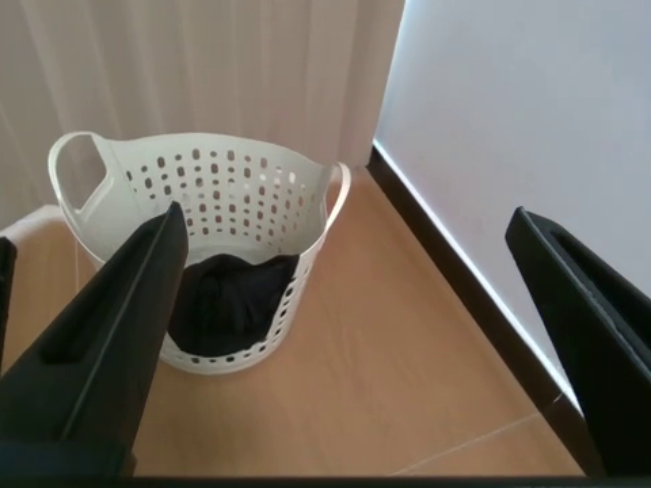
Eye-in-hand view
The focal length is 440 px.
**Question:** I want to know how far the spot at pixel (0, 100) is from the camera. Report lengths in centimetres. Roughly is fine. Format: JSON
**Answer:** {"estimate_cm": 87}

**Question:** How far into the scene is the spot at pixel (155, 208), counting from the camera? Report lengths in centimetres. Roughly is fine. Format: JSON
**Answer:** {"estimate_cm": 87}

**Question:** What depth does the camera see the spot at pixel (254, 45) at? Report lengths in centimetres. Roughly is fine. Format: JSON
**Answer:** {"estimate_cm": 95}

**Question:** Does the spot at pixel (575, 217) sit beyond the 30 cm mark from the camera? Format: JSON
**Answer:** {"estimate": true}

